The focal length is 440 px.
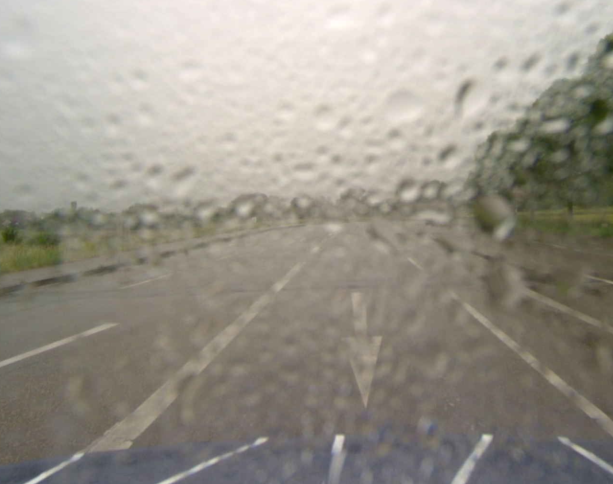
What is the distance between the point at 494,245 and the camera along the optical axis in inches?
737

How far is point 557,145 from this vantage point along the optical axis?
2762 cm

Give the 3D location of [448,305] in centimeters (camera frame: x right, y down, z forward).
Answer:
(244, 108, 731)

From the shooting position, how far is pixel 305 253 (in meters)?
17.9

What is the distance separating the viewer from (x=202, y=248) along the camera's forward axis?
2372cm

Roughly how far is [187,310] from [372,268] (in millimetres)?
6037

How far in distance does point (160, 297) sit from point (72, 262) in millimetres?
8922

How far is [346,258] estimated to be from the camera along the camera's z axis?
15.7 metres

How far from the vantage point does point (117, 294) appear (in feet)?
35.4

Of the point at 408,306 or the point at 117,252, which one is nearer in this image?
the point at 408,306

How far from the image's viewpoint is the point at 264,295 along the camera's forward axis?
9.12 metres

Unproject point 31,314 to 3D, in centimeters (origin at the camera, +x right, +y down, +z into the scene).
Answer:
(-524, 137, 898)

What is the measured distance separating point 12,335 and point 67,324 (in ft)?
2.44

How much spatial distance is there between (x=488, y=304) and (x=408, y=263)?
229 inches

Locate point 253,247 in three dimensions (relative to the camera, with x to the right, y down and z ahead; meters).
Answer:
(-2.57, 0.24, 22.73)

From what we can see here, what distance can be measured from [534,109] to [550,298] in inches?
1257

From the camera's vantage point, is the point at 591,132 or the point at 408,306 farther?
the point at 591,132

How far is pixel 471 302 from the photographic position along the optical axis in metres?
7.58

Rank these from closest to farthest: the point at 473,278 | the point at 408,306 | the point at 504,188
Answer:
the point at 408,306 < the point at 473,278 < the point at 504,188

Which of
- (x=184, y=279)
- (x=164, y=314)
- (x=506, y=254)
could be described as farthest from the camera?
(x=506, y=254)

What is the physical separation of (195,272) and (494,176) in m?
45.5

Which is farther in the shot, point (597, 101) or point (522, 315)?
point (597, 101)

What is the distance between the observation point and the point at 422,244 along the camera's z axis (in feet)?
66.8
